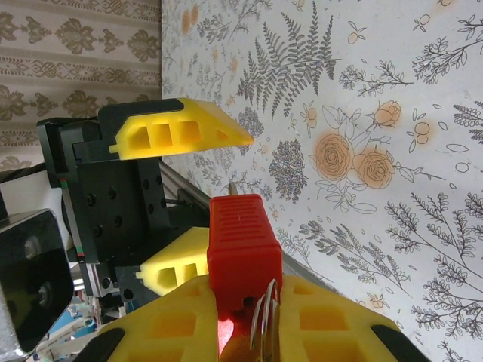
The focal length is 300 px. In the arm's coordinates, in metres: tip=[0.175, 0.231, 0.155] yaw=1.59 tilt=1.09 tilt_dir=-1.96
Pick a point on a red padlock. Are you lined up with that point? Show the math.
Red padlock: pixel (239, 241)
Spot straight below the gripper: (467, 230)
Error right in the image ≈ 0.007 m (as if seen from straight overhead; perspective puts the point's pixel left of the landing spot)
Error up in the image ≈ 0.019 m (as if seen from straight overhead; perspective puts the point's pixel below the landing spot)
Image right, in the arm's axes = (cos(yaw), sin(yaw)) = (cos(1.59), sin(1.59)) = (-0.019, 1.000)
Image up, in the arm's axes = (-sin(yaw), cos(yaw)) = (-1.000, -0.019)
Move = error right * image right + error up * image up = 0.007 * (-0.019, 1.000) + 0.019 * (-1.000, -0.019) = (-0.019, 0.007) m
Goal = tip + move = (0.175, 0.231) + (-0.019, 0.007) = (0.156, 0.238) m
Distance to move = sqrt((-0.019)^2 + 0.007^2) = 0.02025 m
Lined up (within 0.02 m)? 0.02025 >= 0.02, so no
